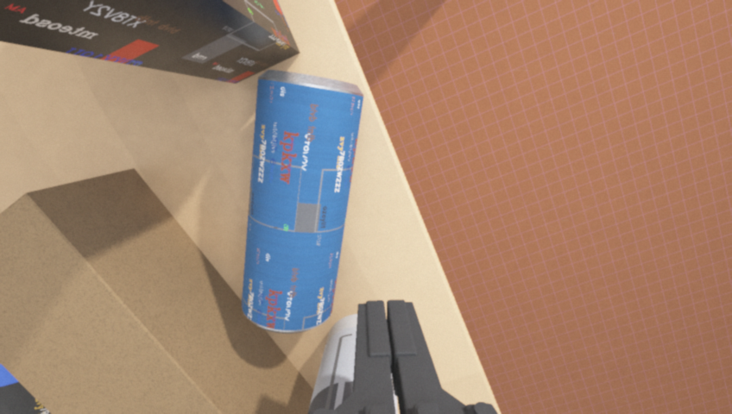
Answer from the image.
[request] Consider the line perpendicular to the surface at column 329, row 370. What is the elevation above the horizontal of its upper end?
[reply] about 0°
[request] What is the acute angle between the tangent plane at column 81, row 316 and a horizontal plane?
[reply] about 0°
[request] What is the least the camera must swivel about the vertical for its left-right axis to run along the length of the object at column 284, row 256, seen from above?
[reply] about 81°
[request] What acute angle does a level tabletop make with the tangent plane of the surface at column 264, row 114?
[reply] about 40°
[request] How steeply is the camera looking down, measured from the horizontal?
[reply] about 75°
